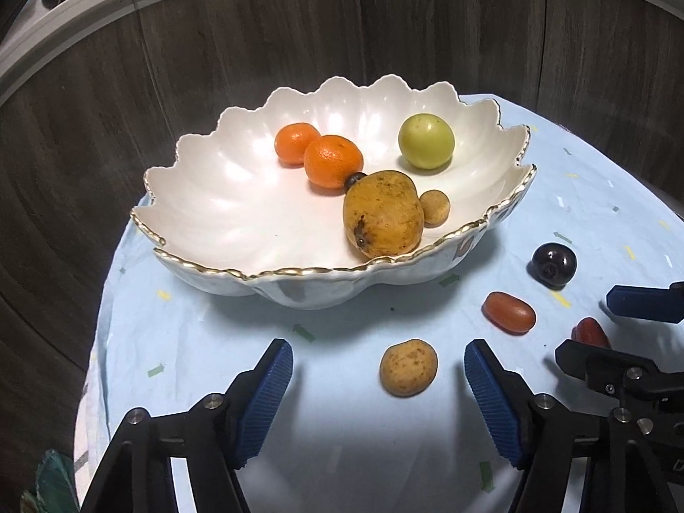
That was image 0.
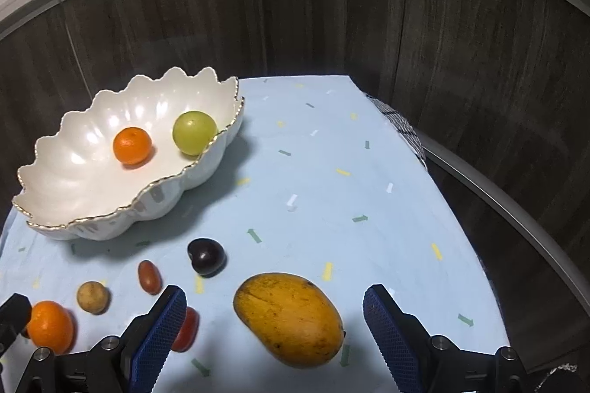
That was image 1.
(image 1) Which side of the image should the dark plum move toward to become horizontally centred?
right

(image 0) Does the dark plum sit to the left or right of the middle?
right

